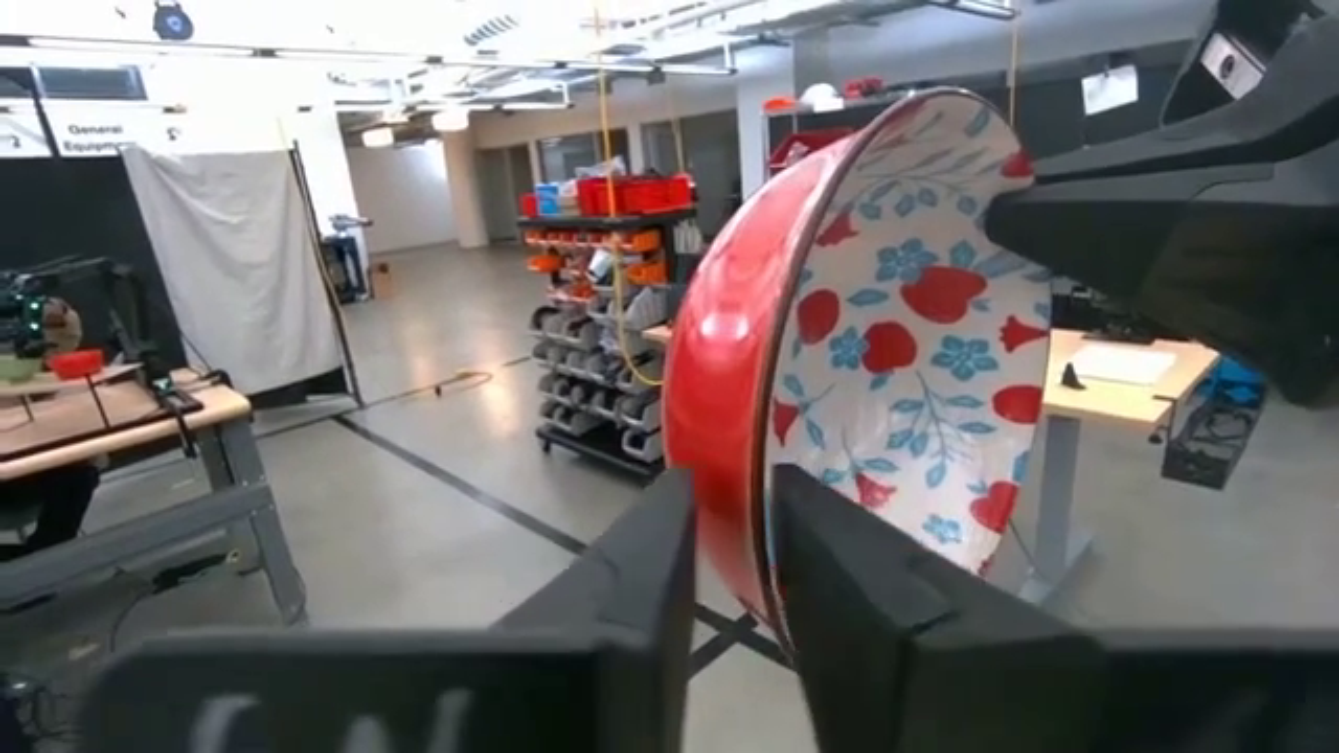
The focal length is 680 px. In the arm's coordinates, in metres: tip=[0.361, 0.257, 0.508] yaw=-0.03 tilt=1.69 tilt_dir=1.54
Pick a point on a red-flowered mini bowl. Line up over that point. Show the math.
Red-flowered mini bowl: at (858, 352)
Spot straight below the gripper: (737, 501)
Offset right in the image ≈ 0.038 m
Offset up in the image ≈ 0.070 m
Image right, in the arm's axes = (cos(yaw), sin(yaw)) = (cos(-0.03), sin(-0.03)) = (1.000, -0.030)
Image up, in the arm's axes = (-sin(yaw), cos(yaw)) = (0.030, 1.000)
Move = offset right × image right + offset up × image up = 0.038 × (1.000, -0.030) + 0.070 × (0.030, 1.000) = (0.040, 0.069) m
Target = tip + move = (0.361, 0.257) + (0.040, 0.069) = (0.401, 0.326) m
Distance to move = √(0.040² + 0.069²) = 0.080 m
Already lined up (within 0.02 m)? 0.080 ≥ 0.02, so no
